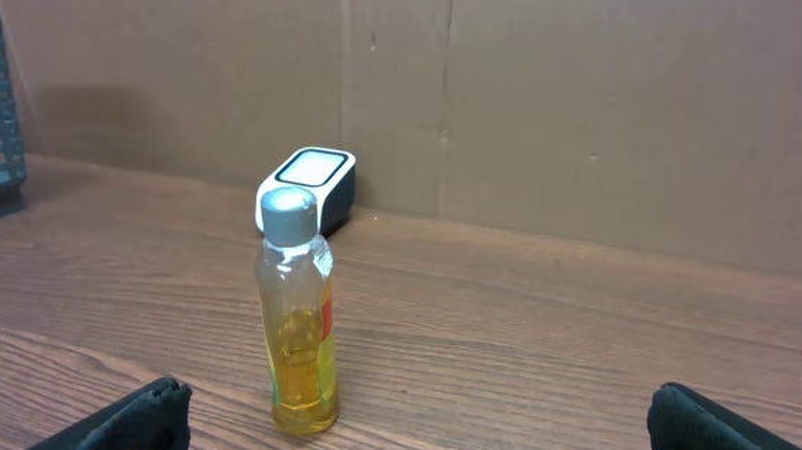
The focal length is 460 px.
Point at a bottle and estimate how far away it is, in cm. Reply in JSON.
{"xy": [295, 265], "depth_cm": 26.3}
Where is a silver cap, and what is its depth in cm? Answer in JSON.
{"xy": [288, 203], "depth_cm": 25.4}
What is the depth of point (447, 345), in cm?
40.2
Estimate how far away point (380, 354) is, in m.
0.387
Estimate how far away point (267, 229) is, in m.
0.260
